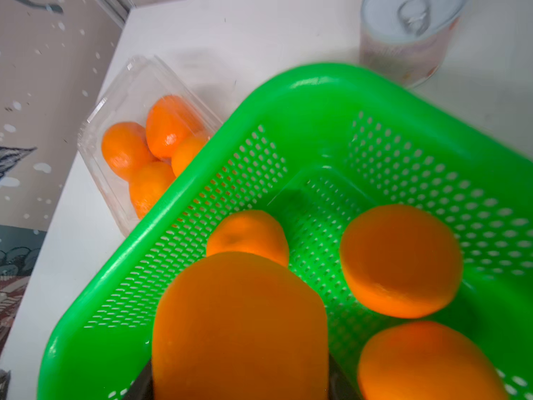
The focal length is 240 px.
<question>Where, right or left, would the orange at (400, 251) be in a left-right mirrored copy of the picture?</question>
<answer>left</answer>
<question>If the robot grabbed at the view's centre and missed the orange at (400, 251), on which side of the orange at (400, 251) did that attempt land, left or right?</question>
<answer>left</answer>
